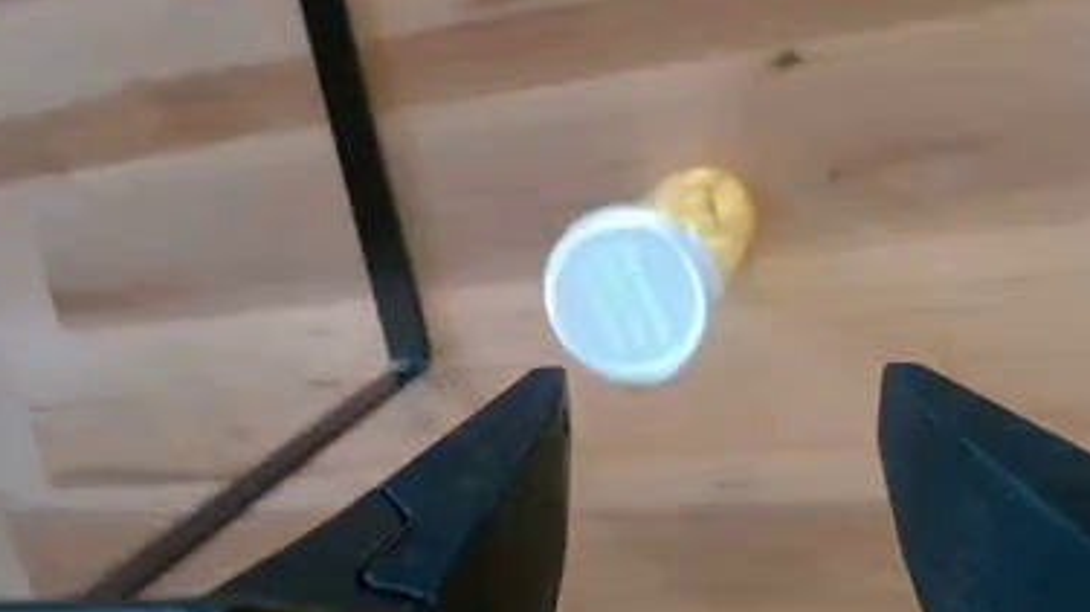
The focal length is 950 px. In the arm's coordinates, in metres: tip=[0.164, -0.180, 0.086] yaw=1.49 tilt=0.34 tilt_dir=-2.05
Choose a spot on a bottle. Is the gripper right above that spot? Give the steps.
Bottle: pixel (633, 294)
Going straight down, the gripper lands at: (845, 229)
Gap right in the image: about -0.025 m
Gap up in the image: about 0.001 m
Image right, in the arm's axes = (cos(yaw), sin(yaw)) = (cos(1.49), sin(1.49)) = (0.081, 0.997)
Image up, in the arm's axes = (-sin(yaw), cos(yaw)) = (-0.997, 0.081)
Move = gap right * image right + gap up * image up = -0.025 * (0.081, 0.997) + 0.001 * (-0.997, 0.081) = (-0.003, -0.025) m
Goal = tip + move = (0.164, -0.180) + (-0.003, -0.025) = (0.161, -0.205) m
Distance to move = sqrt((-0.003)^2 + (-0.025)^2) = 0.025 m
Lined up (within 0.02 m)? 0.025 >= 0.02, so no
